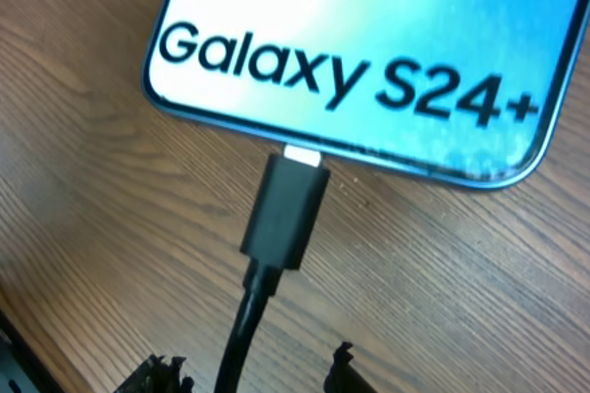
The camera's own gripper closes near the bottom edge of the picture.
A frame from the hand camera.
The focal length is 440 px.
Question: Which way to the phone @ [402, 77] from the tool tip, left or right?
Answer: Right, that's it.

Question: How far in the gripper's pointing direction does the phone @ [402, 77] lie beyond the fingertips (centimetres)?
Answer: Looks like 0.9cm.

